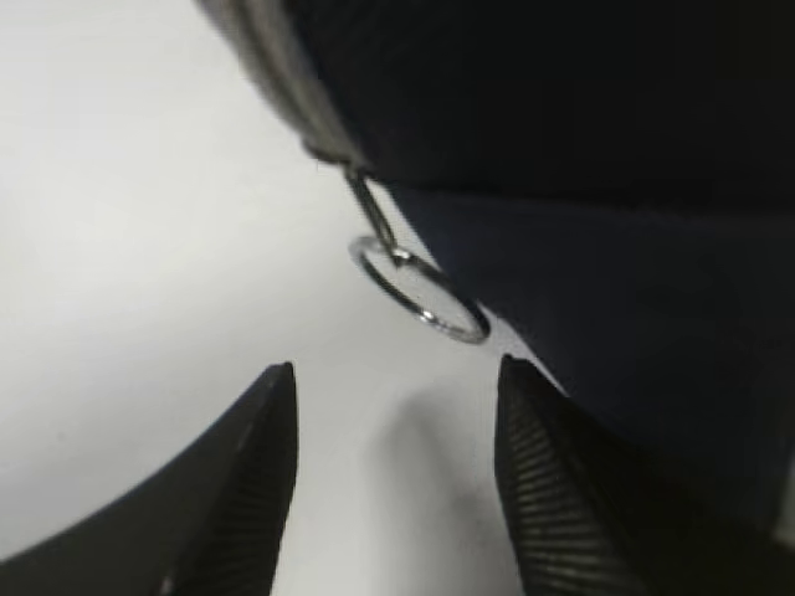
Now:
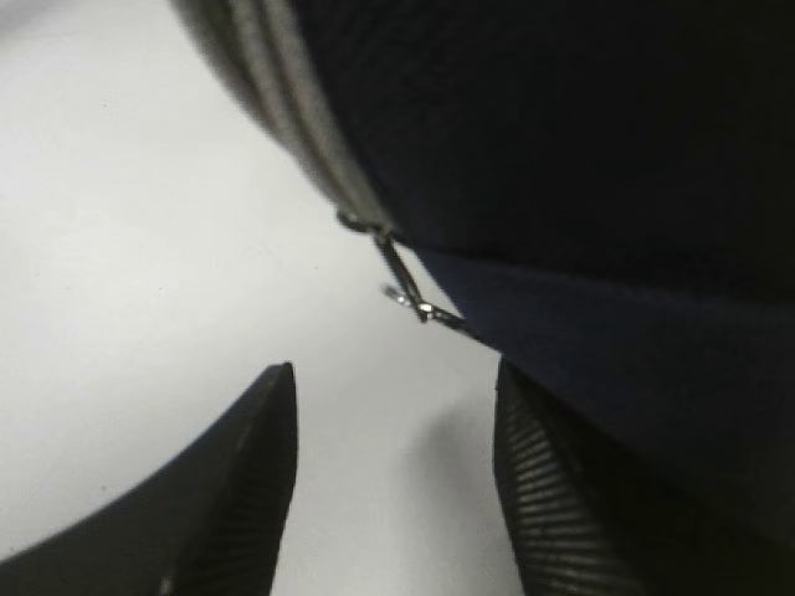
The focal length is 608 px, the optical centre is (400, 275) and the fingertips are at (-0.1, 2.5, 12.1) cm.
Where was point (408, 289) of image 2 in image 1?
[380, 233]
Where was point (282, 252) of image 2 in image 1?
[260, 194]
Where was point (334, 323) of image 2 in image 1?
[310, 271]
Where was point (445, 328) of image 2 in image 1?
[423, 278]
